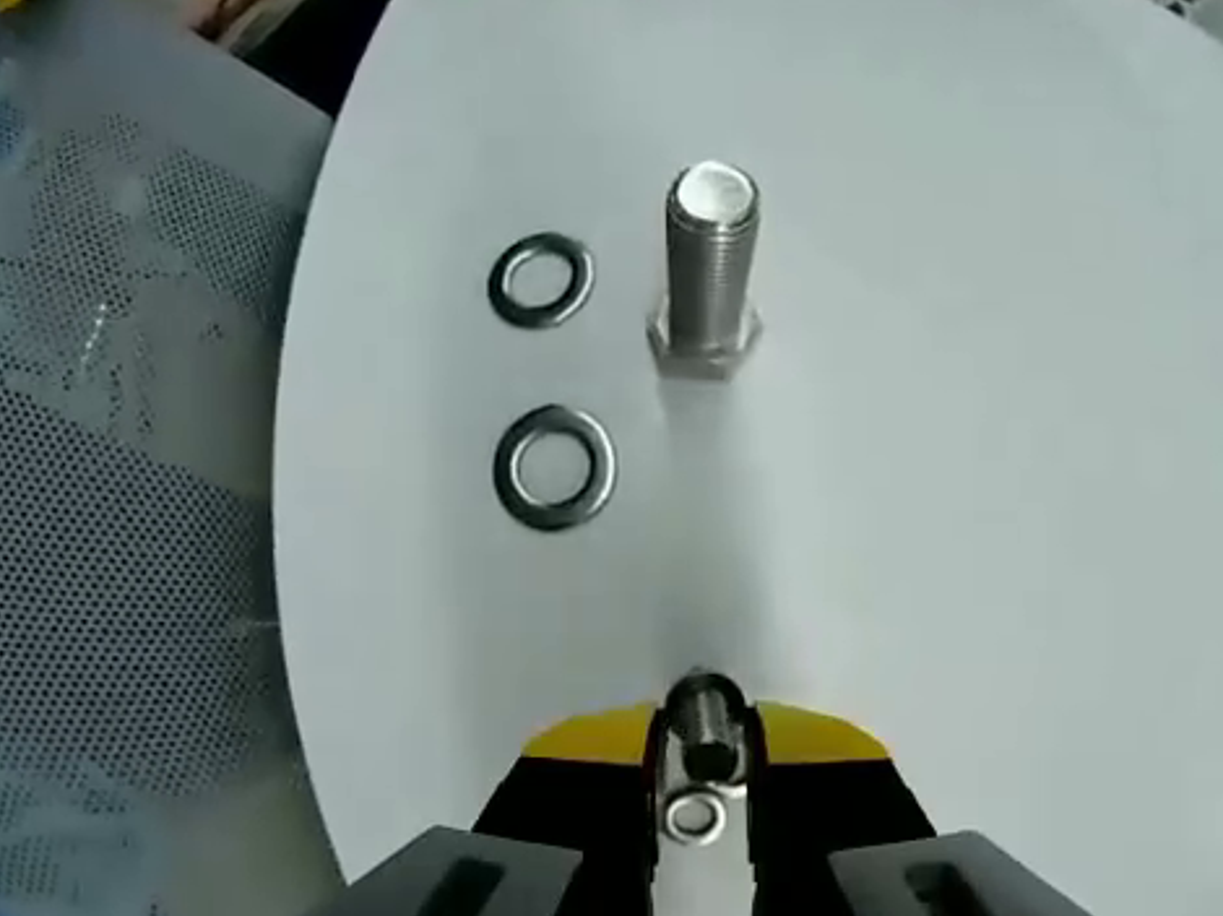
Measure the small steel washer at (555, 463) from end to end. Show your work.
Actual size ≈ 3.6 cm
Edges: (555, 407), (555, 529)
Size in the image = 529 − 407 = 122 px
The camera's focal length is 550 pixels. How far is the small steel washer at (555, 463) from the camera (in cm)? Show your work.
Depth = focal length × actual size / size in the image = 550 × 3.6 / 122 = 16.2 cm
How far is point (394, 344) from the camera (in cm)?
16.8
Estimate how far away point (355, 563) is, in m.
0.152
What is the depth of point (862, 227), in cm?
17.9
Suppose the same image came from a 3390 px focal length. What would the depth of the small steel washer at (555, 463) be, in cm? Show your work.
Depth = focal length × actual size / size in the image = 3390 × 3.6 / 122 = 100.0 cm
